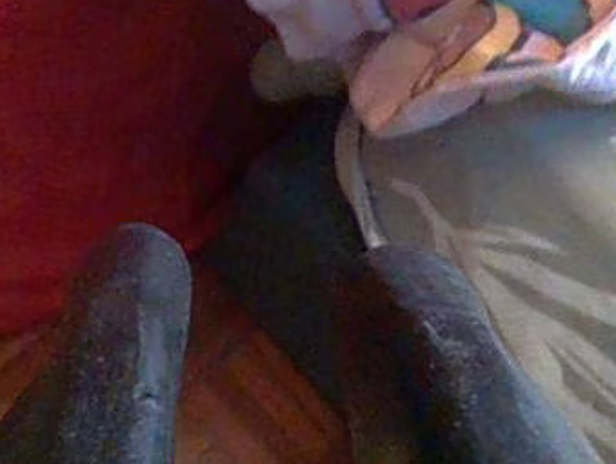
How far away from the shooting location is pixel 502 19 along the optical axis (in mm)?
298

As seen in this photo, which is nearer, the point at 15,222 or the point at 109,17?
the point at 109,17

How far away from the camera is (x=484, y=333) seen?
77 mm

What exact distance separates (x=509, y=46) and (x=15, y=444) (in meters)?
0.264

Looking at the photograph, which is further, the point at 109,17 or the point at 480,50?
the point at 109,17

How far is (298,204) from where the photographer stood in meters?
0.502

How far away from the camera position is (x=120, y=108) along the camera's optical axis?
43.1 centimetres

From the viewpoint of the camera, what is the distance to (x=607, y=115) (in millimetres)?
350

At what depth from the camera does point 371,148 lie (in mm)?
454

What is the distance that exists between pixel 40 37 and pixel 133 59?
0.225 feet

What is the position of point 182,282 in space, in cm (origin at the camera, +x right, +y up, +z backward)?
(-1.6, -0.6, -9.1)

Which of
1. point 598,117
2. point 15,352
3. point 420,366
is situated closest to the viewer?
point 420,366

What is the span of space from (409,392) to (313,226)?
42.8 cm

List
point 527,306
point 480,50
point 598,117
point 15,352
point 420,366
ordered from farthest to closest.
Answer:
point 15,352 → point 527,306 → point 598,117 → point 480,50 → point 420,366

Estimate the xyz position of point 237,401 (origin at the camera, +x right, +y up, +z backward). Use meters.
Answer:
(-0.066, -0.154, -0.663)

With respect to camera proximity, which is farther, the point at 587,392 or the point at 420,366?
the point at 587,392

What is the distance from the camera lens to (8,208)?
44.1 centimetres

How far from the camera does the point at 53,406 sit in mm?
62

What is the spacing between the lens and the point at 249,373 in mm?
677

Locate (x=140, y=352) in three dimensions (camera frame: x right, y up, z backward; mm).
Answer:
(-16, -12, -69)

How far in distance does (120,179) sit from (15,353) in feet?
0.748

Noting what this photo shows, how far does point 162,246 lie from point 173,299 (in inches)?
0.43

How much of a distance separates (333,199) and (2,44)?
23.1cm
